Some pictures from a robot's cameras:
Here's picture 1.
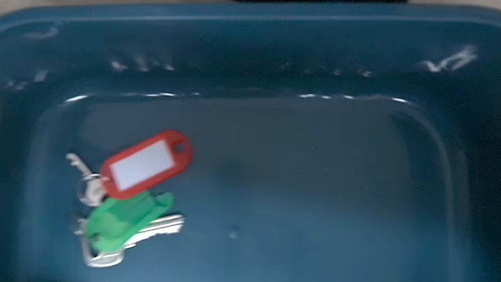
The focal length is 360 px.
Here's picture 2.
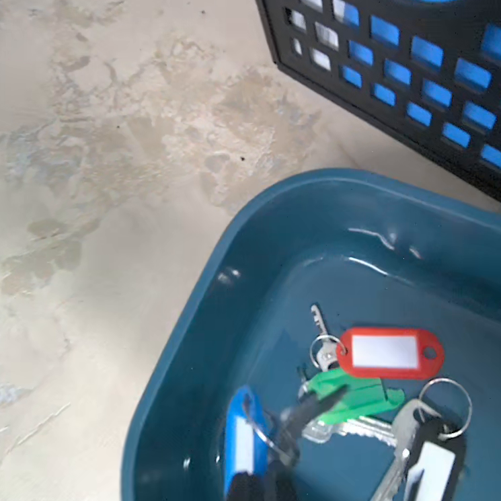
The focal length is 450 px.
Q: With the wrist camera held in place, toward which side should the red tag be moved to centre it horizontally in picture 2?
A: Left
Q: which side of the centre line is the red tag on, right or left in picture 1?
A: Left
